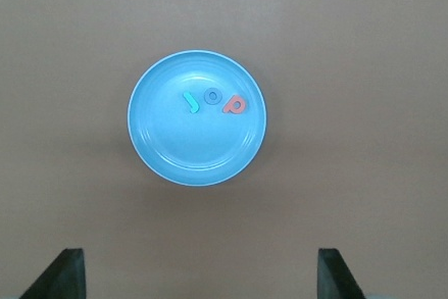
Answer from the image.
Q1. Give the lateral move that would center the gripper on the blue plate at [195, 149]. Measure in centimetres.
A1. 3.8 centimeters left

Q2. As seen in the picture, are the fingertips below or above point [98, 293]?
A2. above

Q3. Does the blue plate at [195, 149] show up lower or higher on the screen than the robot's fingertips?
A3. higher

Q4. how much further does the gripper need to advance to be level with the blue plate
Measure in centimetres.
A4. 42.0 centimeters

